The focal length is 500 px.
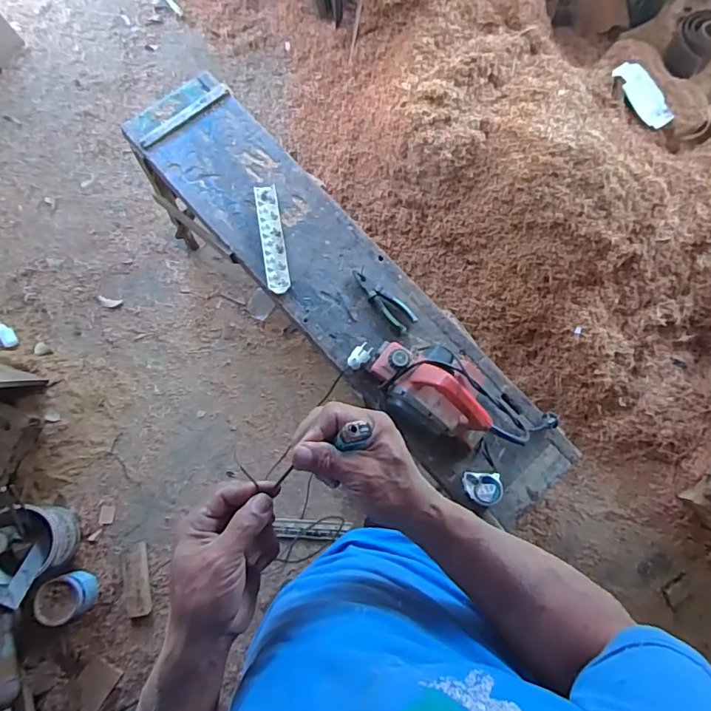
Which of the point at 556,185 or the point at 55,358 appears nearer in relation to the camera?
the point at 556,185

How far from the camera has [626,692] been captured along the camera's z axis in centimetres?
31.6

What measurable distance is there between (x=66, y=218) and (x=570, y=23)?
190.8cm

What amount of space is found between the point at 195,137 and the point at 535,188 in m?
0.862

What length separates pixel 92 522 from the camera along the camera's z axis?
4.979 feet

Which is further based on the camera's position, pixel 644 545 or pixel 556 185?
pixel 644 545

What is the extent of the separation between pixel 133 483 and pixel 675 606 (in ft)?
5.387

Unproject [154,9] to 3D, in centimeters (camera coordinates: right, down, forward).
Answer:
(-75.6, -130.1, 186.7)

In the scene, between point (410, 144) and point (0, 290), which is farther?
point (0, 290)

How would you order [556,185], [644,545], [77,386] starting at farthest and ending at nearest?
[77,386] > [644,545] > [556,185]

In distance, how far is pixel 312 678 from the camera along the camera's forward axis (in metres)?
0.348

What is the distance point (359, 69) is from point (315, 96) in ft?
0.596

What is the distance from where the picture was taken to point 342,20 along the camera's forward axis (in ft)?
5.272

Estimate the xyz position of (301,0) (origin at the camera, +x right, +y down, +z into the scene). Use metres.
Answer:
(-0.191, -1.263, 1.763)

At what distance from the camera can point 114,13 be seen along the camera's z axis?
1857mm

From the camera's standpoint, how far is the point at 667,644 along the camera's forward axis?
1.173 feet

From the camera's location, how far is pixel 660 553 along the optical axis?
141.6 centimetres

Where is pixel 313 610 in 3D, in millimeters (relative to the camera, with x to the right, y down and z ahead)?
(-36, 216, 420)

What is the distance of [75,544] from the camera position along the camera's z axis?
1467 mm

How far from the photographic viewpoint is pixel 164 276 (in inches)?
65.03

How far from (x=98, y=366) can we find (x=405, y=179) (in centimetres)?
113.3

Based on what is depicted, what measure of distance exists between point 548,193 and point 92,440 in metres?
1.513

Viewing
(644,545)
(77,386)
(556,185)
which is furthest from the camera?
(77,386)
